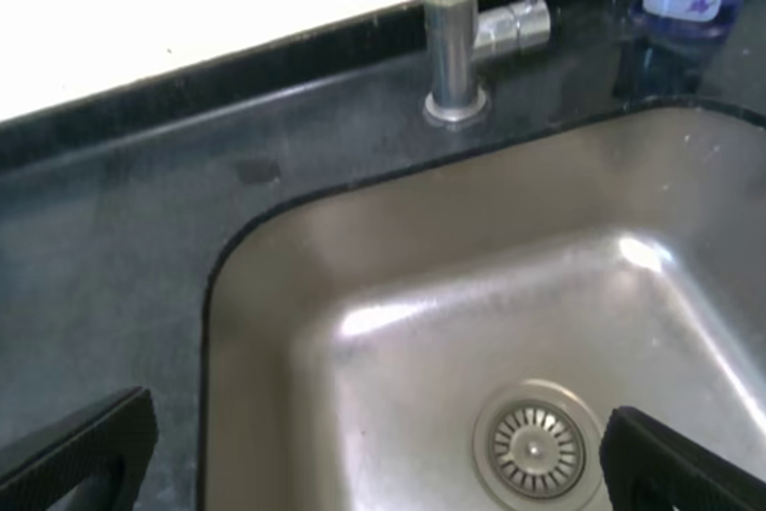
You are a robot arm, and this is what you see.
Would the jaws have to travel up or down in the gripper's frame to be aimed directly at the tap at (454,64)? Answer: up
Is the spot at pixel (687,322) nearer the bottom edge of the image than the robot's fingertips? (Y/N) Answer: N
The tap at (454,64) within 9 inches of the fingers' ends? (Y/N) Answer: N
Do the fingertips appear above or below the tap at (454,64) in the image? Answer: below
